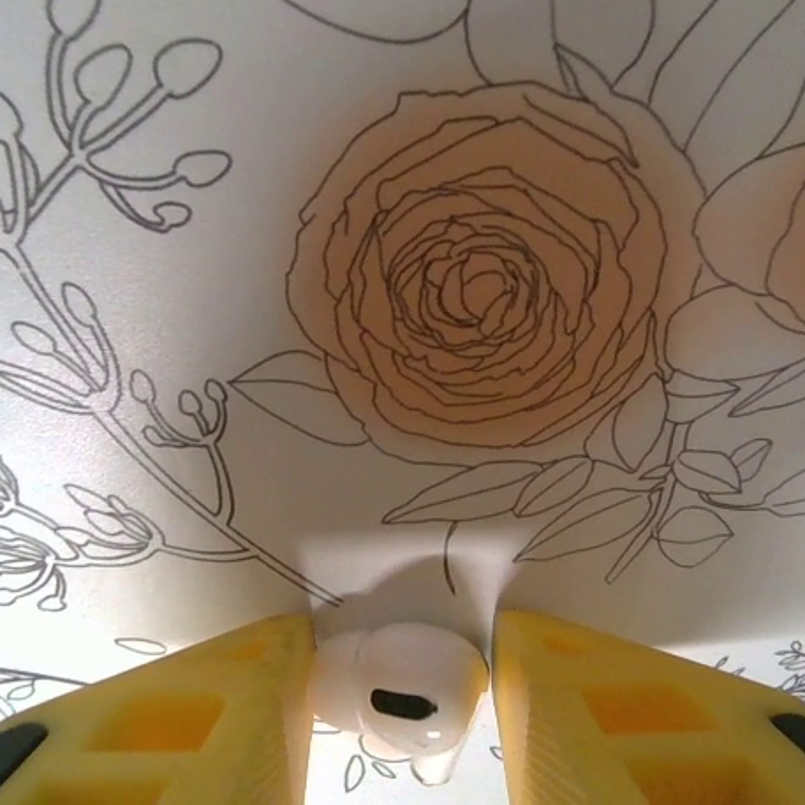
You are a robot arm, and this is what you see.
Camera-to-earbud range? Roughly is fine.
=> The earbud sits about 0.09m away.
